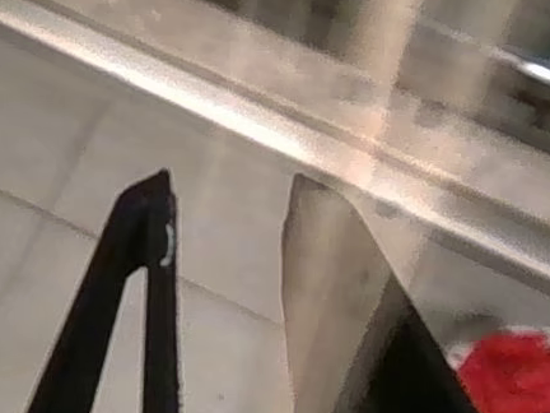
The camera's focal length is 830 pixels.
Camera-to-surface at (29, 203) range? Around 1.36 m.
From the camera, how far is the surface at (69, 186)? Around 1.38 m.
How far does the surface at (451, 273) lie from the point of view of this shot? Around 1.41 m.
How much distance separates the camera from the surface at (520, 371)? Around 1.01 m.
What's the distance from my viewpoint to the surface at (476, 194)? Around 1.16 m.
